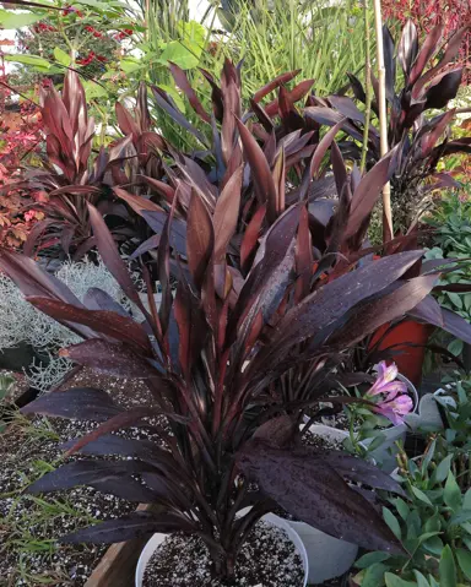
Query: Let's figure out how wide the pink flower seen at column 390, row 395 is.
Result: 5.2 cm
Query: The pink flower seen at column 390, row 395 — real length?
Result: 8.4 cm
Query: how wide is the glossy leaf seen at column 317, row 496, more than 4 cm?
Result: Yes
Query: I need to know which is nearer the camera, the green leaf seen at column 30, row 61 or the pink flower seen at column 390, row 395.
Result: The pink flower
